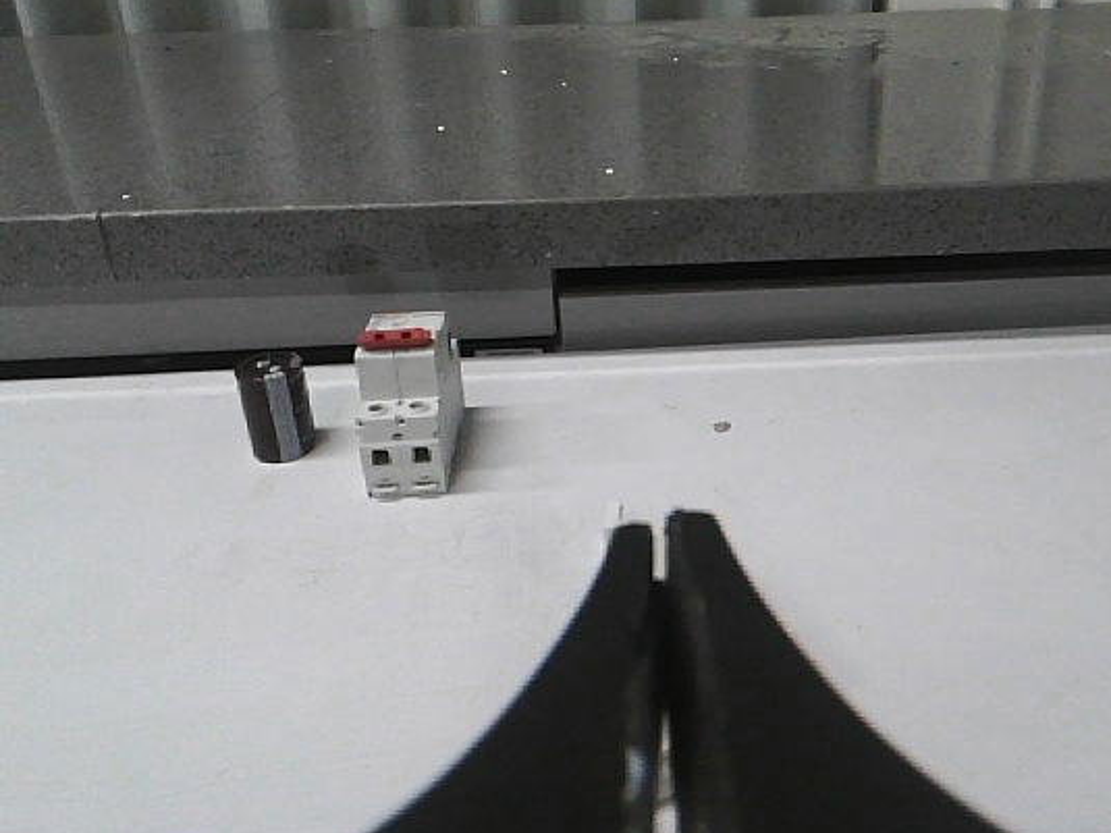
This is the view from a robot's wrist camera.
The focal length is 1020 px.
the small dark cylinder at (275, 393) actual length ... 5.1 cm
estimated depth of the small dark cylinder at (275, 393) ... 47.5 cm
